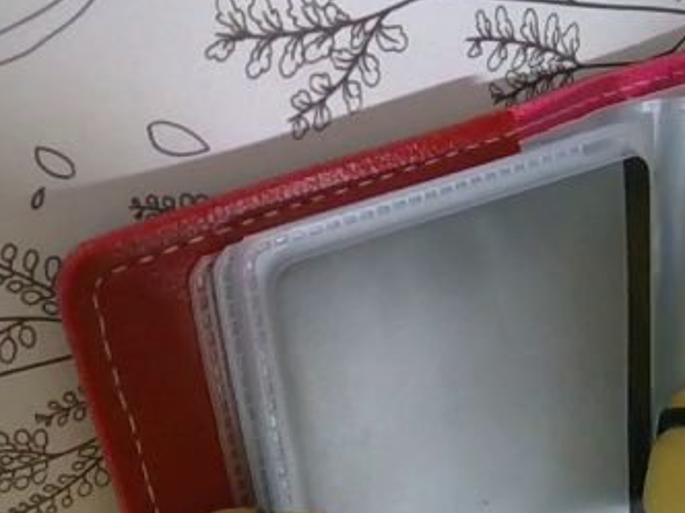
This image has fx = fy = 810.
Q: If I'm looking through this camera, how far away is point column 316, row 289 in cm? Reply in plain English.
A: The picture puts point column 316, row 289 at a depth of 9.2 cm.
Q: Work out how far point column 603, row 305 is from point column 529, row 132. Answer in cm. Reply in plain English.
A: A string stretched from point column 603, row 305 to point column 529, row 132 would measure 2.9 cm.
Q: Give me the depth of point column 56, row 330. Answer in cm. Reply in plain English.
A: In camera coordinates, point column 56, row 330 has a depth of 8.2 cm.
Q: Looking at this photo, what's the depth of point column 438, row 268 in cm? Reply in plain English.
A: Point column 438, row 268 is at a depth of 10.0 cm.
